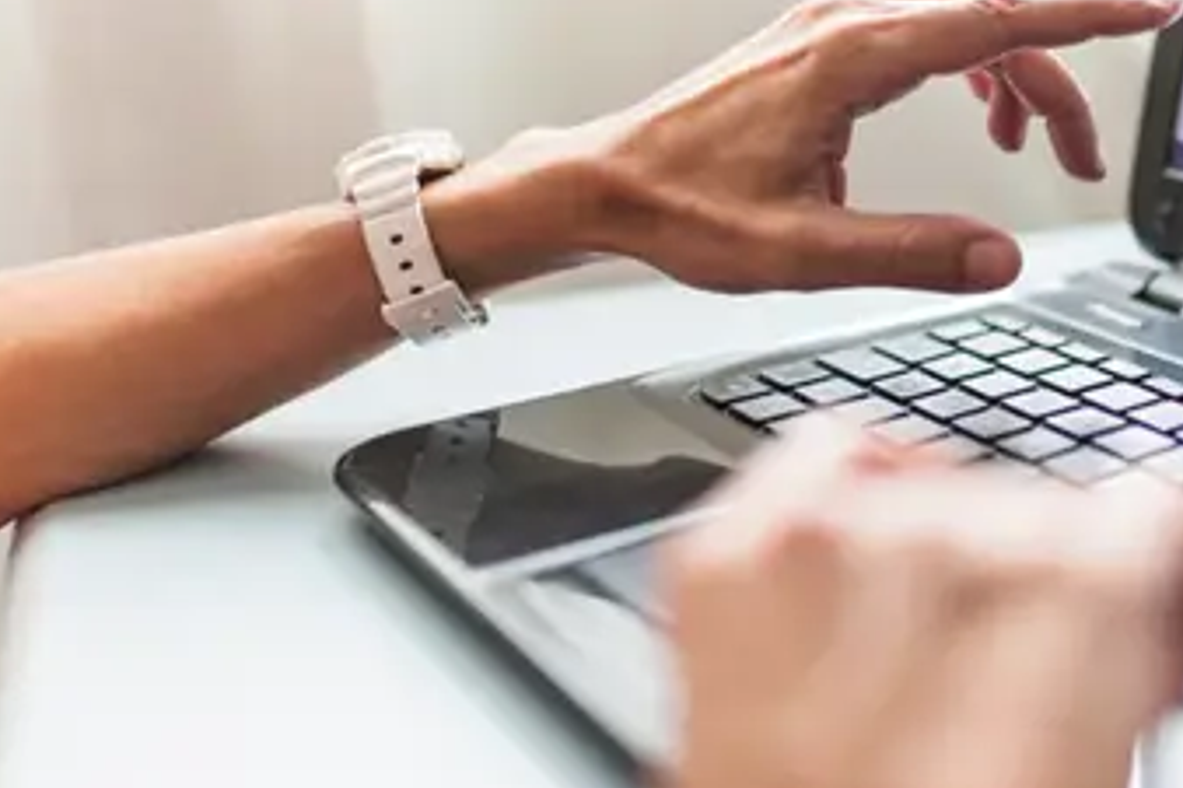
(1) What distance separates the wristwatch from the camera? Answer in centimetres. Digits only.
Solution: 82.4
